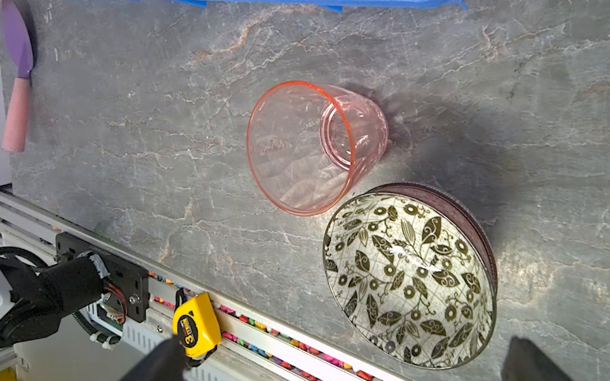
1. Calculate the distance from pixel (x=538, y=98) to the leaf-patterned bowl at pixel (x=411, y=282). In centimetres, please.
15.5 cm
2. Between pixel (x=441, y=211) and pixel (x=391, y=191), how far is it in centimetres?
3.1 cm
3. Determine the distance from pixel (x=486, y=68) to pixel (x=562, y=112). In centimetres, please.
5.7 cm
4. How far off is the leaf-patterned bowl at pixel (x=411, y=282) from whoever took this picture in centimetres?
29.0 cm
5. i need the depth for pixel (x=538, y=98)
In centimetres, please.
23.7 cm
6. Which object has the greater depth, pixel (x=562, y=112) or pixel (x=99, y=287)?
pixel (x=99, y=287)
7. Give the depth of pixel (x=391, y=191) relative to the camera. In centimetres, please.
22.5 cm
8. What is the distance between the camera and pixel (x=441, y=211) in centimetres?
20.9 cm
